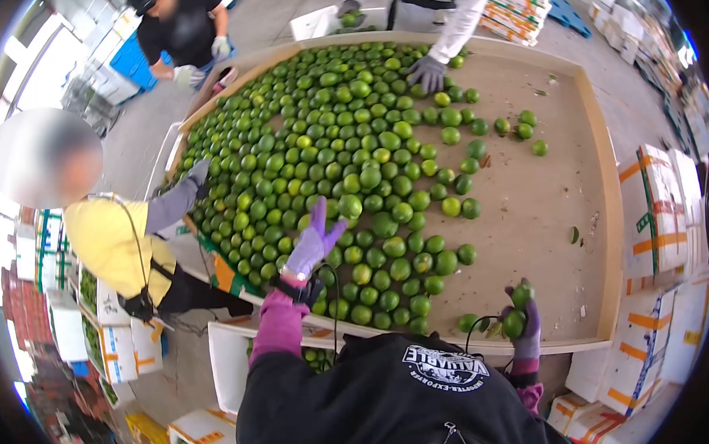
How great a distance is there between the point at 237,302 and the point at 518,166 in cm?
148.9

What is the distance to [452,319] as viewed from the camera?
57.2 cm

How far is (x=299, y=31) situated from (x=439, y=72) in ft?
5.996

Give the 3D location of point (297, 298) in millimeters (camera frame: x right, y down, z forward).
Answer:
(-100, 136, 417)

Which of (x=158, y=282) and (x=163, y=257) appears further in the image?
(x=163, y=257)

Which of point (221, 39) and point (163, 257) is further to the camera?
point (221, 39)

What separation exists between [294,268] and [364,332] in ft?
0.819

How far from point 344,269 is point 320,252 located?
25.4 centimetres

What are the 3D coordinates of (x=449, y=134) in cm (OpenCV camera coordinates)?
(27.5, -24.9, 64.2)

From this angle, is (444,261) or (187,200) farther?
(187,200)

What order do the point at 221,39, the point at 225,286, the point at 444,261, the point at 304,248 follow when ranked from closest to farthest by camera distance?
the point at 304,248, the point at 444,261, the point at 225,286, the point at 221,39

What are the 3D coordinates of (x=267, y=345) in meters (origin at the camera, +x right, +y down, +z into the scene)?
(-0.145, 0.210, 0.361)

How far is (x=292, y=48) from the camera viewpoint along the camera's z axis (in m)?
0.873

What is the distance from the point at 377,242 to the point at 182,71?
3.599ft

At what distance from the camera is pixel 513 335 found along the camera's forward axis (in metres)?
0.392

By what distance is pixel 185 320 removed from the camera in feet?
4.914

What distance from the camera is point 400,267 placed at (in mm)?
598

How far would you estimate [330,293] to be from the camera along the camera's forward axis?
63.1cm

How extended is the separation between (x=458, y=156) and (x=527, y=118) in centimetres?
29.1

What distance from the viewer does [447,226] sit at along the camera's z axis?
24.91 inches

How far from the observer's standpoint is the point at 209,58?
3.073 feet

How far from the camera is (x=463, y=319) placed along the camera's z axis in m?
0.544

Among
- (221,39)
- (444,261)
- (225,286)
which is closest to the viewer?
(444,261)
